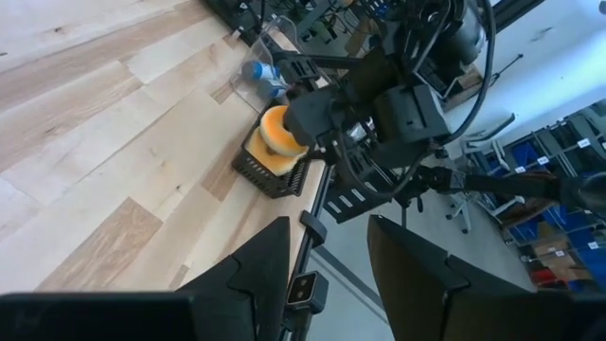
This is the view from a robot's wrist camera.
Sideways adjustment for the small black basket @ [278, 186]? Answer: 50 millimeters to the left
Give me the depth of the orange donut @ [278, 137]. Answer: 409 millimeters
Which way should the end effector shift to line up with the orange donut @ [278, 137], left or right? Answer: left
Moving forward 200 millimeters along where it's aimed, does the hand stay short of the small black basket @ [278, 186]? Answer: yes
